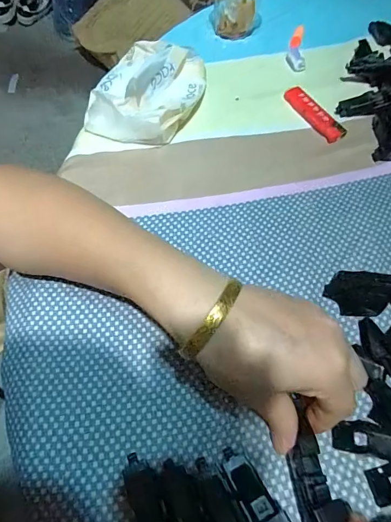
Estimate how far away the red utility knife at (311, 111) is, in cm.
39.5
